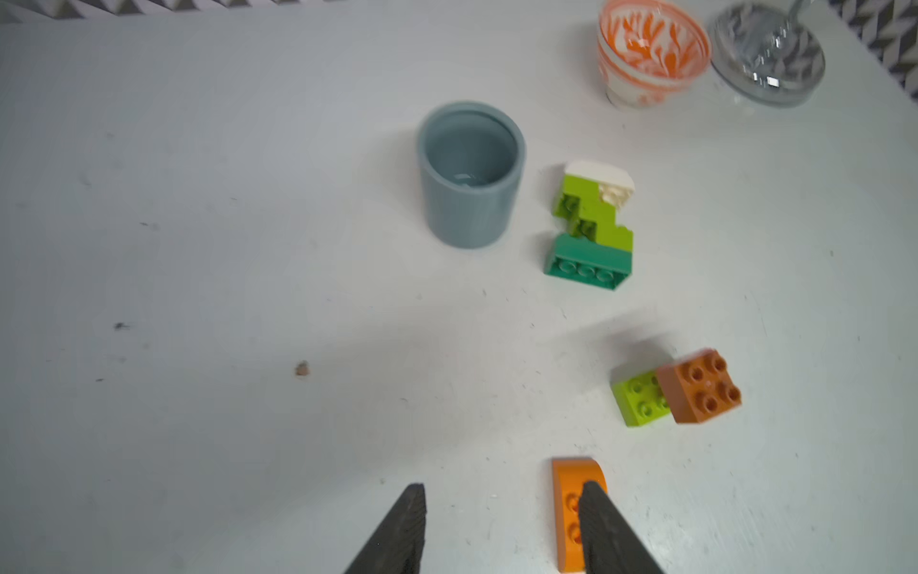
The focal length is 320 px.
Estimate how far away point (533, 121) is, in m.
0.34
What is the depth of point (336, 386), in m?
0.23
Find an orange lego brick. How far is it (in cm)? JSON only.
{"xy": [703, 393], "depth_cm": 18.1}
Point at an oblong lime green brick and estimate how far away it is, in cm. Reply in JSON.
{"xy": [642, 403], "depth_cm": 23.2}
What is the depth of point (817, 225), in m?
0.33
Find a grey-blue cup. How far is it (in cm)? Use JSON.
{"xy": [470, 140], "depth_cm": 24.9}
